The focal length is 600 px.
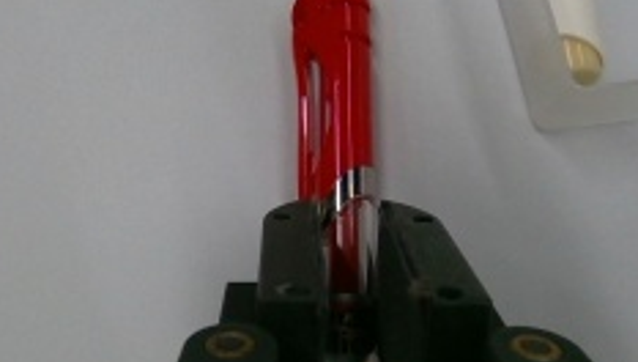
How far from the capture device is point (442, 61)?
0.13m

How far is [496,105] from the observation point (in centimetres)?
12.6

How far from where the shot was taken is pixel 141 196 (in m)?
0.12

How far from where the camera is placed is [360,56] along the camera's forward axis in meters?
0.10

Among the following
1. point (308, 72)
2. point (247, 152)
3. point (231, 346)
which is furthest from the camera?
point (247, 152)

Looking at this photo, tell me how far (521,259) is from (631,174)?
2.9 centimetres

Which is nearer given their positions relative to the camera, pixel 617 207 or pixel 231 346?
pixel 231 346

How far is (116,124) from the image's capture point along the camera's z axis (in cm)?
12.4

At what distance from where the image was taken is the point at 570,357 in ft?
0.21

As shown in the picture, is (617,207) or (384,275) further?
(617,207)

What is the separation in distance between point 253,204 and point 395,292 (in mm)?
49

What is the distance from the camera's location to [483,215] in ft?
0.39

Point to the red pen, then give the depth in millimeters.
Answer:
(335, 80), 96 millimeters

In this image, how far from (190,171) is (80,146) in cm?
2.4

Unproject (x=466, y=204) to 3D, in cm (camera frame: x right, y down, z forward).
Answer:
(2.9, 0.5, 11.9)

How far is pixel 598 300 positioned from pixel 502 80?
48mm

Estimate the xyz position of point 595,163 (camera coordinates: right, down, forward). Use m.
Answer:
(0.055, -0.003, 0.122)

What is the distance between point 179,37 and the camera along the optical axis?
130 millimetres
